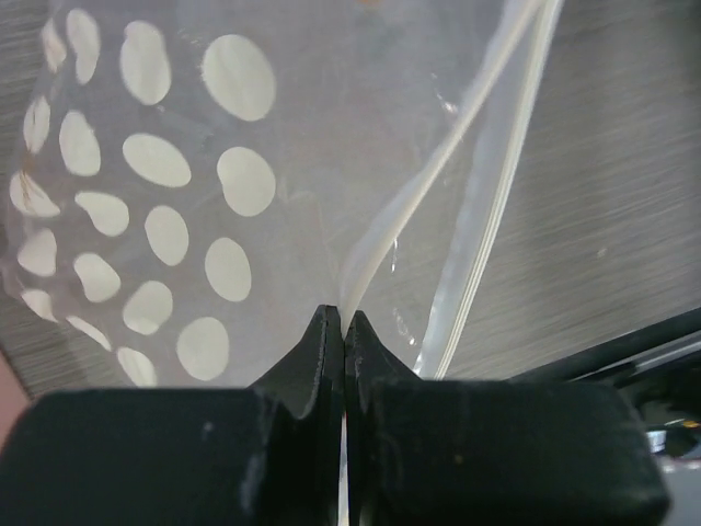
The distance between the lens and the point at (67, 295) is 282 millimeters.
Of the pair the point at (221, 236) and the point at (506, 269), the one farther out is the point at (506, 269).
Of the two, the point at (56, 274) and the point at (583, 111), the farther is the point at (583, 111).
Seen from the camera, the point at (279, 390) lies at a depth of 79 millimeters.
The distance between the lens and the point at (165, 115) is 270 millimeters.
distance from the point at (506, 269) to the point at (583, 111) is roughly 141 millimeters
